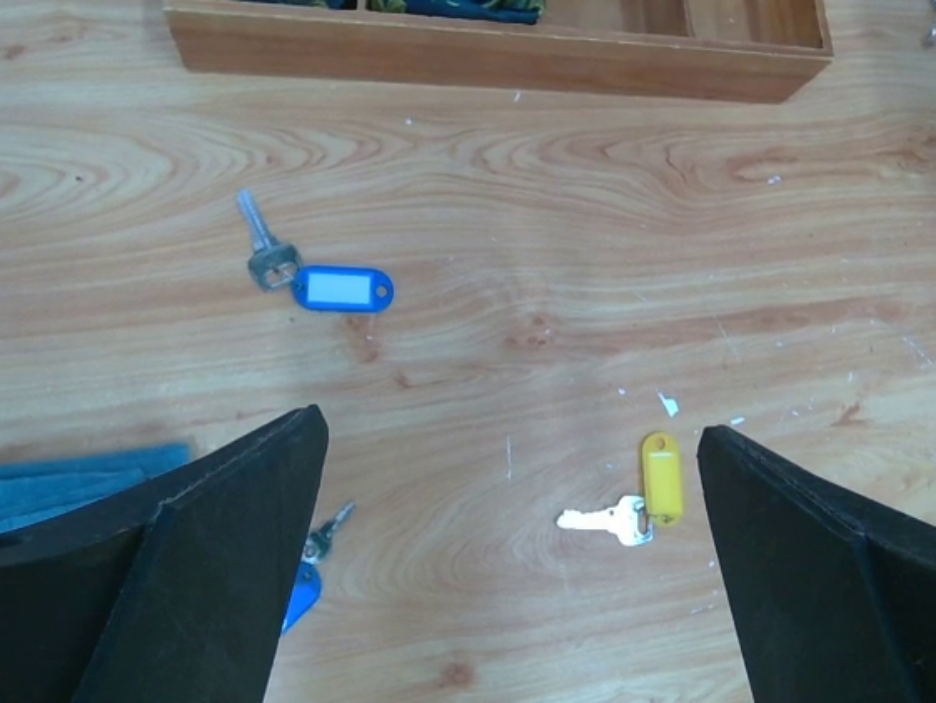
<question>If a tool must reach the yellow-headed key at (x=661, y=468) from the side facing the silver key at (x=276, y=264), is that left or right, from the camera's view?
1: left 2: right</question>
<answer>1</answer>
<question>Turned upside down, would this picture show the silver key at (x=276, y=264) on the gripper's right?
1: no 2: yes</question>
<answer>2</answer>
